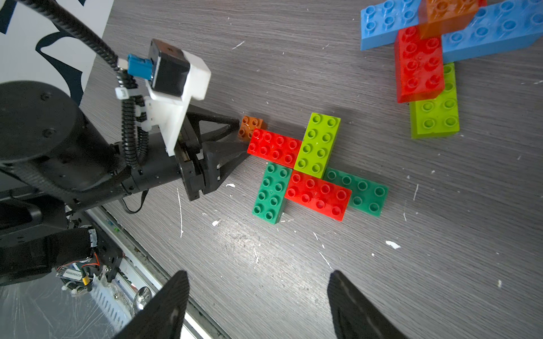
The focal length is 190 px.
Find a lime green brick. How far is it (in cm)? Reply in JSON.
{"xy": [319, 139], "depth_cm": 20.6}
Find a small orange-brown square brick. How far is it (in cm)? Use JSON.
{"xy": [251, 123], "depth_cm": 26.9}
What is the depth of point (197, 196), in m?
0.228
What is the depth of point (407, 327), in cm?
18.9
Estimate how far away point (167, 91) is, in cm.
15.9
